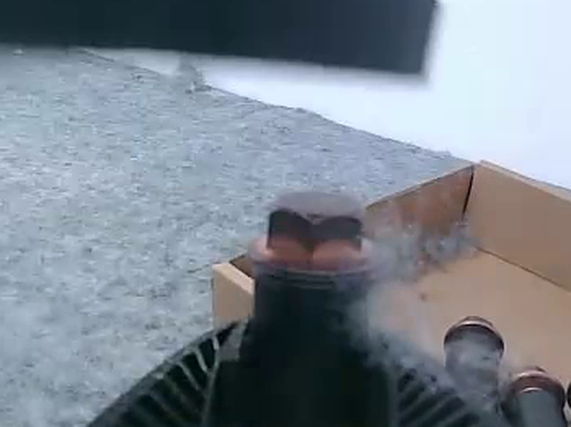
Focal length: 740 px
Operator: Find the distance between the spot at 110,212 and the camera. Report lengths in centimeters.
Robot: 38.2
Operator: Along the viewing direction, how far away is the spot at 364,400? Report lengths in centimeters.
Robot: 12.0
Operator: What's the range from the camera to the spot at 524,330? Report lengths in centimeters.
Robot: 31.2
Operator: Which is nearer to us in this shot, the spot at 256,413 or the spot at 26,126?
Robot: spot at 256,413
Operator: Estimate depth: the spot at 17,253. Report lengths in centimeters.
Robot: 34.1
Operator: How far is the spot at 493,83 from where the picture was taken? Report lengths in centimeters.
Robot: 47.1
